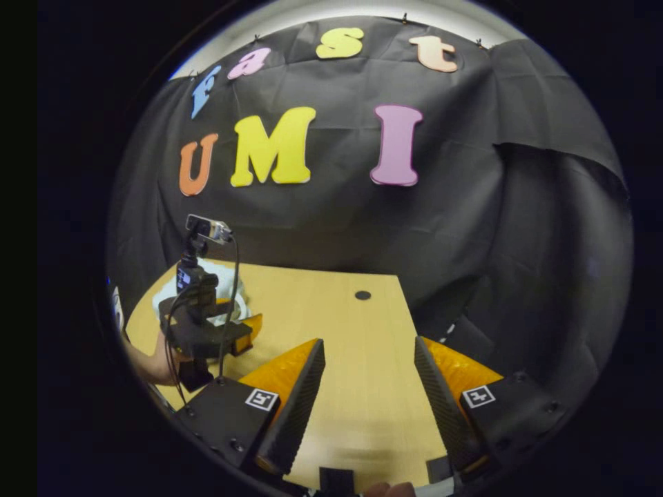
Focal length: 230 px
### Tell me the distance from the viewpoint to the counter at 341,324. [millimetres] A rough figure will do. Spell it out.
five hundred thirty millimetres

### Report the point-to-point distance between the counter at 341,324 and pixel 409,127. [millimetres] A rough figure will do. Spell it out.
seven hundred nine millimetres

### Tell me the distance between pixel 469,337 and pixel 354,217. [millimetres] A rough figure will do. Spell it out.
seven hundred sixty-four millimetres

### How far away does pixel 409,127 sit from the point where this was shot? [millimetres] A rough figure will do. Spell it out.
five hundred eighty-two millimetres

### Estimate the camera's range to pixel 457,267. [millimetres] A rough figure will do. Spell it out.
seven hundred thirty millimetres

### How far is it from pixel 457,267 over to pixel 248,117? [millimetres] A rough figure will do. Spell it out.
one thousand fifty-nine millimetres

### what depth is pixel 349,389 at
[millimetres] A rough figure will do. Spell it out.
three hundred thirty-six millimetres

